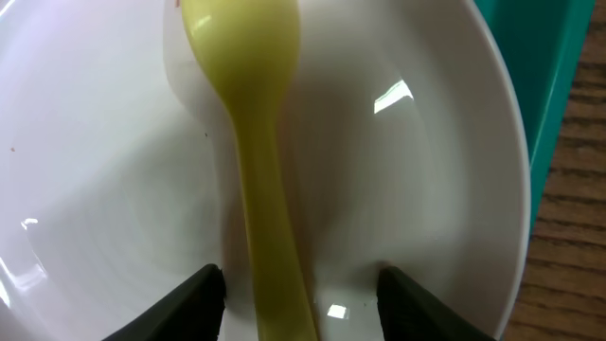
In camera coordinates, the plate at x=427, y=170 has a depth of 8.7 cm.
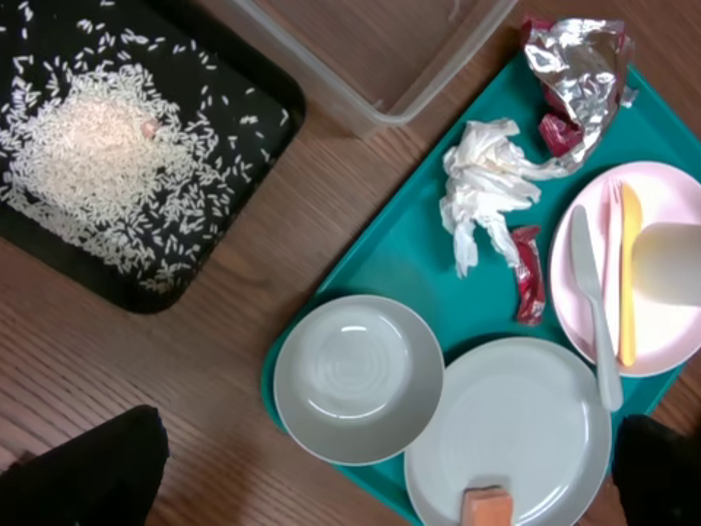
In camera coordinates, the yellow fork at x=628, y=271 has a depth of 39.7 cm.
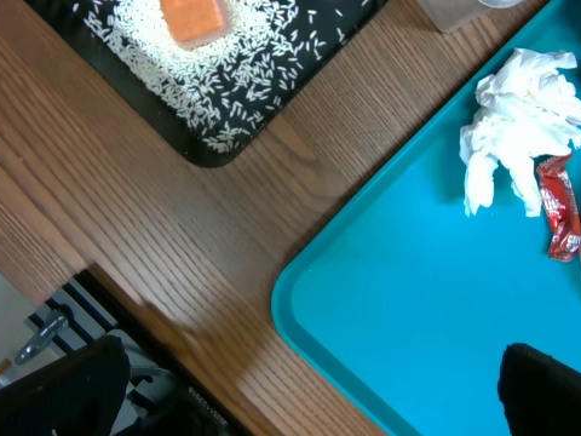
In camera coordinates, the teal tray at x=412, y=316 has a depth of 31.9 cm.
